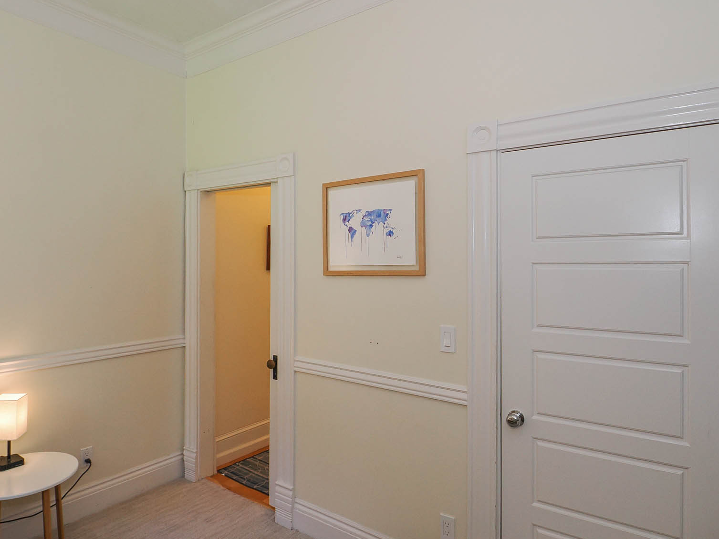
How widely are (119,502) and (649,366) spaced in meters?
3.03

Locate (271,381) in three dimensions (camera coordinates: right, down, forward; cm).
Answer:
(-56, 70, 301)

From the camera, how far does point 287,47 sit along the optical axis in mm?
2781

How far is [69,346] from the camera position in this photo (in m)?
2.78

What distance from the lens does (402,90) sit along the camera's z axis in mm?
2352

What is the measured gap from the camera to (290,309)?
2807 mm

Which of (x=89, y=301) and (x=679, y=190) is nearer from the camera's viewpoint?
(x=679, y=190)

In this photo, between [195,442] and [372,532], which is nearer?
[372,532]

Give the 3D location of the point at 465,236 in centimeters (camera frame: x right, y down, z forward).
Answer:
(46, -15, 217)

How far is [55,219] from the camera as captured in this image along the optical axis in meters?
2.70

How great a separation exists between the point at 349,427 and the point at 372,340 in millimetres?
504

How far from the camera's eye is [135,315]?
122 inches

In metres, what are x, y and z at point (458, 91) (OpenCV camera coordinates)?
(0.44, -0.80, 2.19)

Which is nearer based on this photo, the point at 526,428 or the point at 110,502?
the point at 526,428

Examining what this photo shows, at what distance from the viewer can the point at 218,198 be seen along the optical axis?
11.6ft

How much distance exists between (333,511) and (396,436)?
2.09ft

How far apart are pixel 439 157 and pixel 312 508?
2017 mm

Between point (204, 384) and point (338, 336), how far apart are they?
1317 millimetres

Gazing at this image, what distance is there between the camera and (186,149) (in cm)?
339

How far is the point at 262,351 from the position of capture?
4.07 m

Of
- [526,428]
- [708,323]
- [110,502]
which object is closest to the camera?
[708,323]

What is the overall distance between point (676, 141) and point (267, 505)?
113 inches

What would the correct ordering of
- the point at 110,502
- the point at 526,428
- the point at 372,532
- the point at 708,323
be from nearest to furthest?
the point at 708,323, the point at 526,428, the point at 372,532, the point at 110,502
